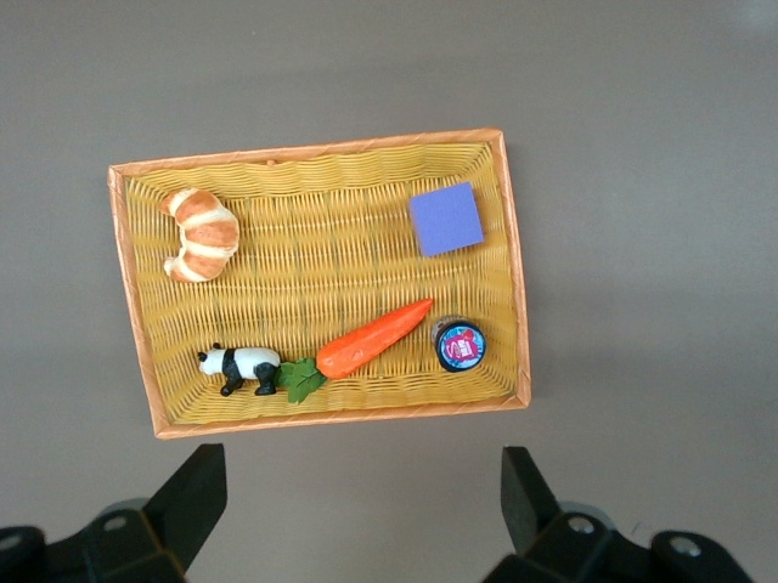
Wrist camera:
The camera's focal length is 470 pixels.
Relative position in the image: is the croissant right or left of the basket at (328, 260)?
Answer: left
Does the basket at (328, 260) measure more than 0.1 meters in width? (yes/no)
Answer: Yes.
